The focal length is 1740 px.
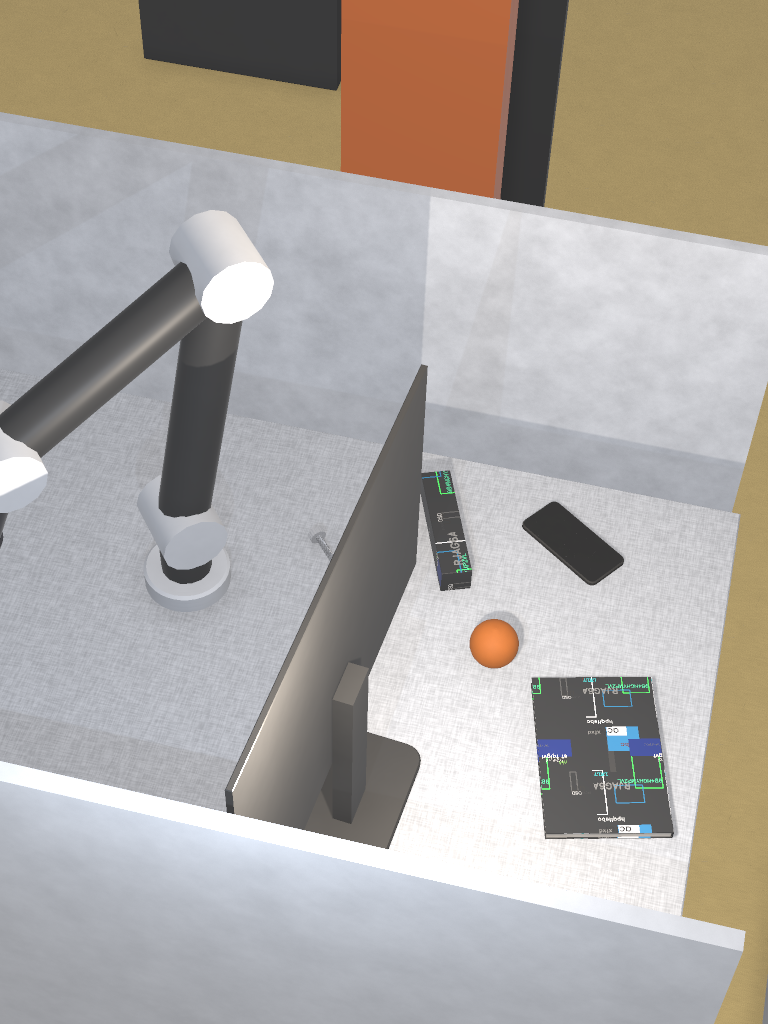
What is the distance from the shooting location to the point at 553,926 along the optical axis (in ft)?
5.142

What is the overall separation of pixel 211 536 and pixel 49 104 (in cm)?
244.3

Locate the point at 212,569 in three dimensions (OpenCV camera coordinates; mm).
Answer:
(-238, 80, 2421)

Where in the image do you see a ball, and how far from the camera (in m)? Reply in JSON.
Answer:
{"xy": [494, 643], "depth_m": 2.320}

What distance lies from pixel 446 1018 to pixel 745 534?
1988 mm

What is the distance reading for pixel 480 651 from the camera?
2.328 metres

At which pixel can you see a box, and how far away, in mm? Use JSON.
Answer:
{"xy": [445, 531], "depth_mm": 2467}

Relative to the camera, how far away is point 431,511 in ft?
8.170

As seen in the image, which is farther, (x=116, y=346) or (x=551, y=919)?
(x=116, y=346)

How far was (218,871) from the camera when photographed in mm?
1644

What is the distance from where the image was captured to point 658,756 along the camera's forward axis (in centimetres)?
226.8

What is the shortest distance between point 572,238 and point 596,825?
88.7cm

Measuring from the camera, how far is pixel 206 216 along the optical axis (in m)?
2.037

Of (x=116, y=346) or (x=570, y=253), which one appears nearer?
(x=116, y=346)

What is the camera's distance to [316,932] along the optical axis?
1.692 metres

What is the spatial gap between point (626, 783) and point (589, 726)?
0.095 metres

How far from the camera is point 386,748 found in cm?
227.1

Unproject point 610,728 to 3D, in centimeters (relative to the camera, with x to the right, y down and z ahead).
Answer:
(29.8, 28.5, 229.4)

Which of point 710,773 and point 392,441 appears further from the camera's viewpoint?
point 710,773
